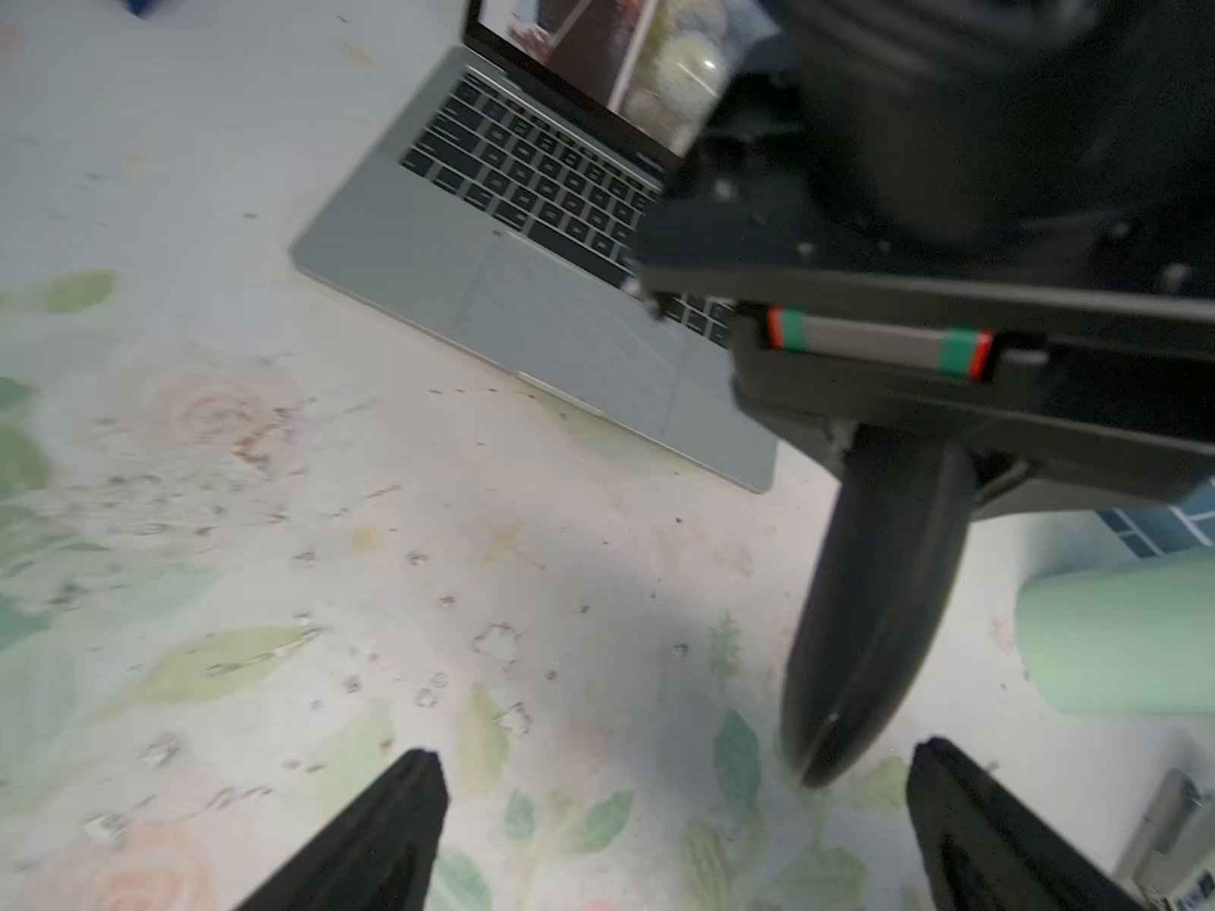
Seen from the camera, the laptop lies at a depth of 0.339 metres.
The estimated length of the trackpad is 0.141 metres.
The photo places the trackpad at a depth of 0.329 metres.
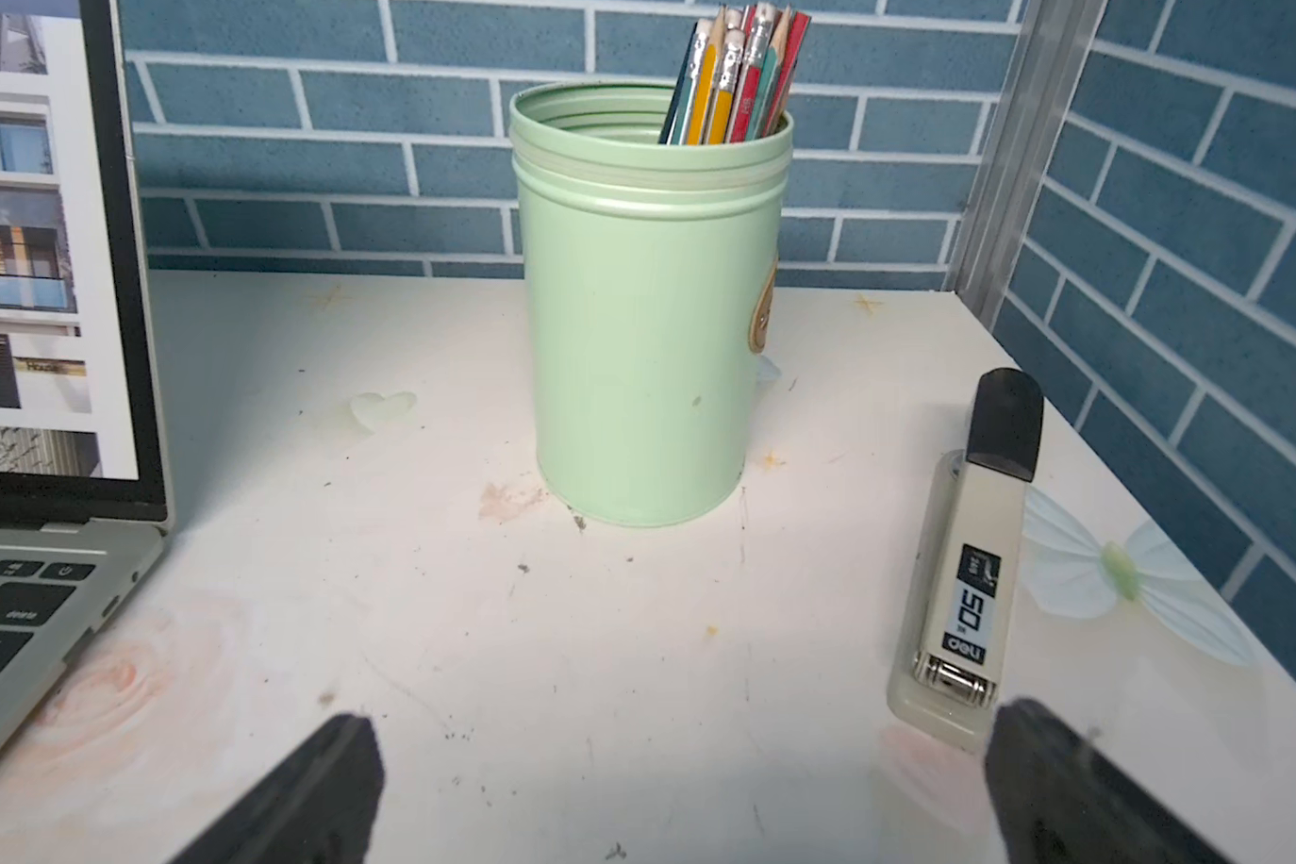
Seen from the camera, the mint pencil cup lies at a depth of 0.220 metres.
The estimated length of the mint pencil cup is 0.190 metres.
